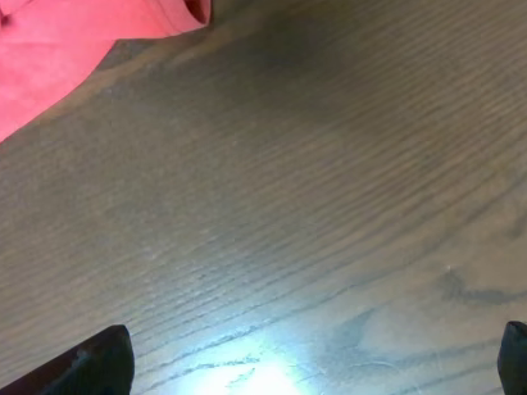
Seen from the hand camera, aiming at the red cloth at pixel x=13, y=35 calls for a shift up.
